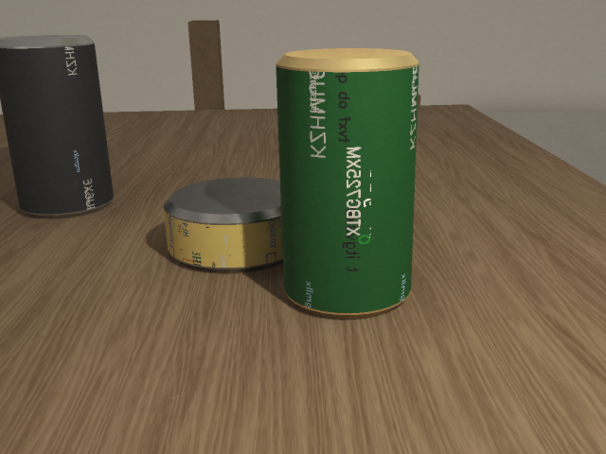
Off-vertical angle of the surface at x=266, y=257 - 0°
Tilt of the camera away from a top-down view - 71°
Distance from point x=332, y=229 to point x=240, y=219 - 78 millimetres
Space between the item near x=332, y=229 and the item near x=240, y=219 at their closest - 18 millimetres
